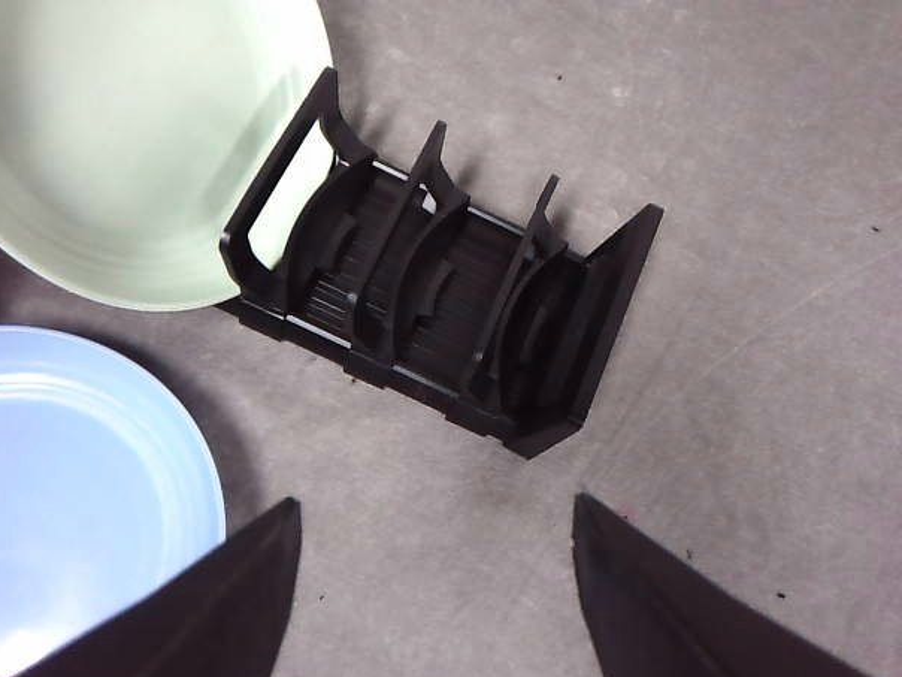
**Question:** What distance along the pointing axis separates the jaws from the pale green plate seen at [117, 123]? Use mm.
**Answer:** 212

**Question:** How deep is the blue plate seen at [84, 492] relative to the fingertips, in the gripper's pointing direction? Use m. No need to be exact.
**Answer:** 0.16

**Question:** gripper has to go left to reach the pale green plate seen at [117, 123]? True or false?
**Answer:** True

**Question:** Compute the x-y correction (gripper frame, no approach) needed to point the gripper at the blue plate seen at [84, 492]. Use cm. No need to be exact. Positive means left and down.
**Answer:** [16, 10]

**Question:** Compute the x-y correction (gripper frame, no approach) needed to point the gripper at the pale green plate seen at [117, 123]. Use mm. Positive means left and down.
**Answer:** [141, -60]

